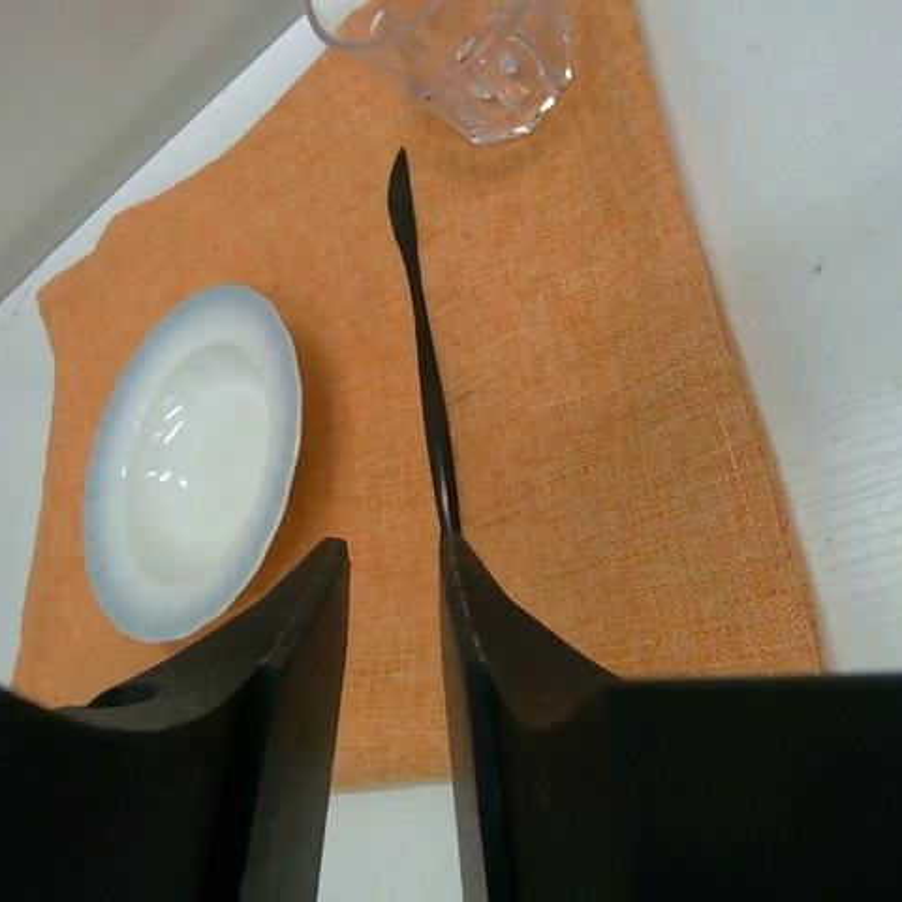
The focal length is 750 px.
Prompt: find the forward offset of the knife from the fingertips along the gripper's pointing direction
Response: about 17.2 cm

Prompt: After a 30 cm push forward along its pointing axis, is the end effector still shy of the plate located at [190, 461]? True or false?
Response: false

Prompt: Is the plate left or right of the robot hand?
Response: left

